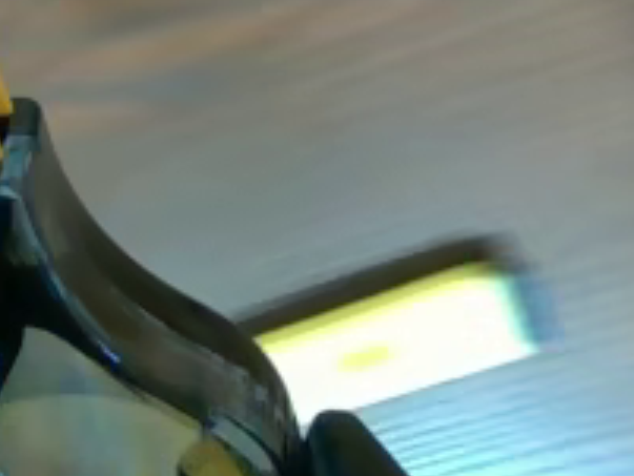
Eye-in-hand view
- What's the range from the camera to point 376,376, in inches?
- ~11.0 inches
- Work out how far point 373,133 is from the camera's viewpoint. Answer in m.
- ~0.284 metres
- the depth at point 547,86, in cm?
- ~28.8 centimetres
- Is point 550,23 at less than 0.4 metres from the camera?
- yes
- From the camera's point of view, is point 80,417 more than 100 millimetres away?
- no
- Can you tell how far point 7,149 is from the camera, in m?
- ~0.078 metres
